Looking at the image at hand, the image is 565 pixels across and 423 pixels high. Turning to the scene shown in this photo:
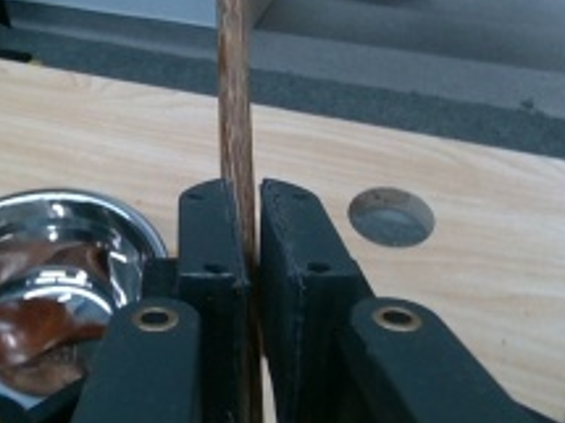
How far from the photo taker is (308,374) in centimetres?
8.0

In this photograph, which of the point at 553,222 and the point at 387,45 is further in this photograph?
the point at 387,45

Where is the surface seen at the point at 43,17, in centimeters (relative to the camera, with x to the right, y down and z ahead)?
(-76.5, -62.5, 171.4)

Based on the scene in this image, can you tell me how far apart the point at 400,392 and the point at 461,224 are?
1.009ft

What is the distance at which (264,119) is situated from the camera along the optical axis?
420 millimetres

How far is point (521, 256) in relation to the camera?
338 millimetres

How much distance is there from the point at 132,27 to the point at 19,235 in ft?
4.936

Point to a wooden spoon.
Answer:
[235,74]

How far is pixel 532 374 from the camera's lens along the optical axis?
0.287 meters

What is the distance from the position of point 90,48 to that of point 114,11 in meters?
0.140

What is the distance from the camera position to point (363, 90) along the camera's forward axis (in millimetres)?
1488

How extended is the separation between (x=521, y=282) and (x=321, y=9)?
1608mm

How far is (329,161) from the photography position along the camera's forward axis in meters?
0.389

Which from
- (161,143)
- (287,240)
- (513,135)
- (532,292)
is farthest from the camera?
(513,135)

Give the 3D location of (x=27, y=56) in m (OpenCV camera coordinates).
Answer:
(-0.754, -0.460, 1.581)

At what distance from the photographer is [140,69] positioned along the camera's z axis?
153.8 centimetres

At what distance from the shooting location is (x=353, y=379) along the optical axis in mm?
72

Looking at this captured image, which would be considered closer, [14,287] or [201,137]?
[14,287]
